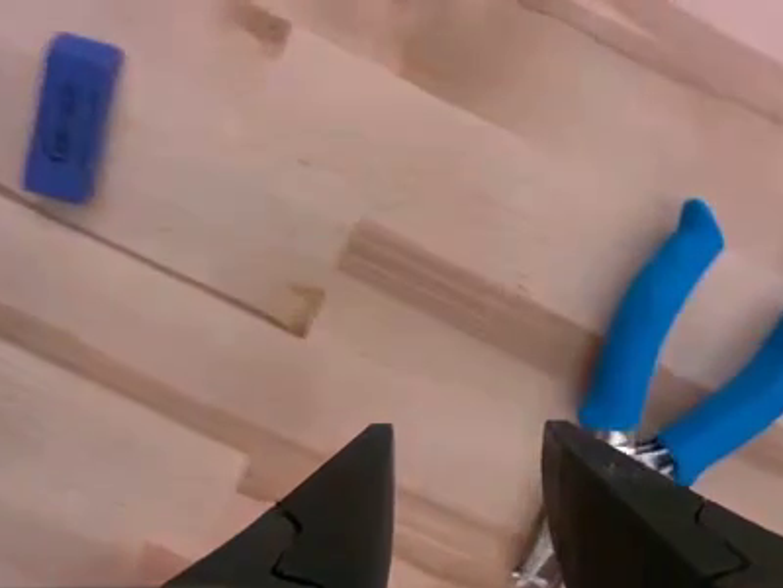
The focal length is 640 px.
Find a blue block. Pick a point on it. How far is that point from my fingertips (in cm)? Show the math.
Where the fingertips would meet: at (480, 457), depth: about 10.9 cm
Blue block: at (85, 61), depth: about 19.3 cm
Ahead = object depth - fingertip depth = 19.3 - 10.9 = 8.4 cm
Right of the fingertips: about -11.2 cm
Down from the fingertips: about -10.6 cm
Distance = sqrt(ahead^2 + right^2 + down^2) = sqrt(8.4^2 + (-11.2)^2 + (-10.6)^2) = 17.6 cm
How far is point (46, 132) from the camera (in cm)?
19.7
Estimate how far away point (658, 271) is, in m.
0.191
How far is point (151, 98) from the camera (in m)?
0.199
